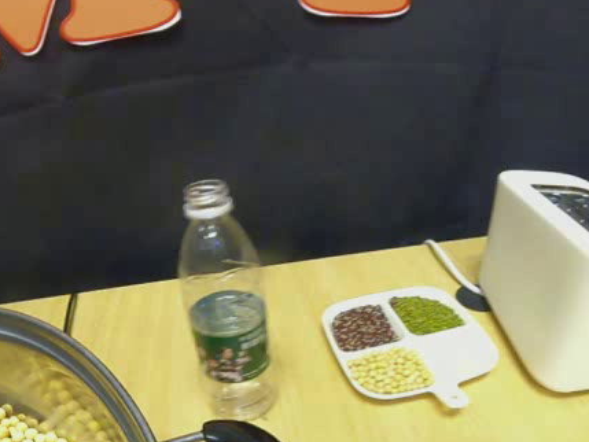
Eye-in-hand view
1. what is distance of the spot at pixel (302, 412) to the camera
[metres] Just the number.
0.342
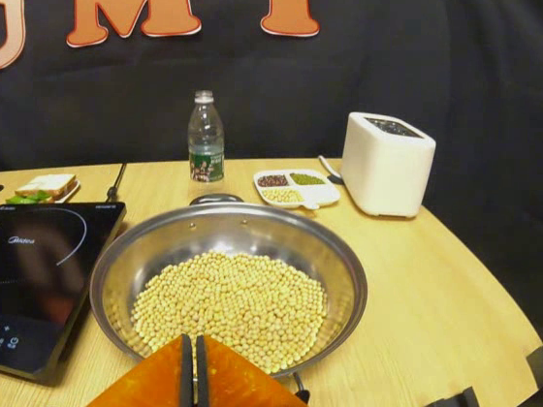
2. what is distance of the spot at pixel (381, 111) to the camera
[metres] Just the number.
0.823
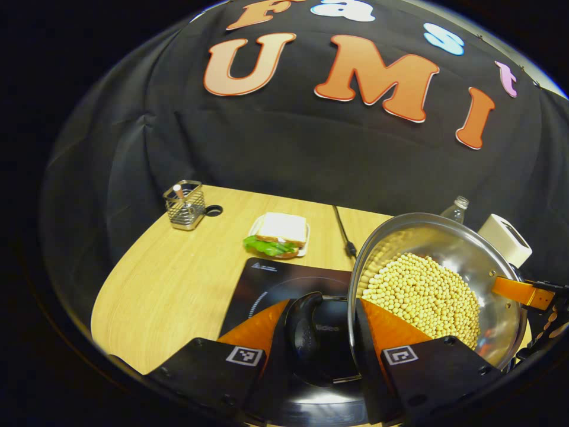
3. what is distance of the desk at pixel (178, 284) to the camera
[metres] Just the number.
0.324
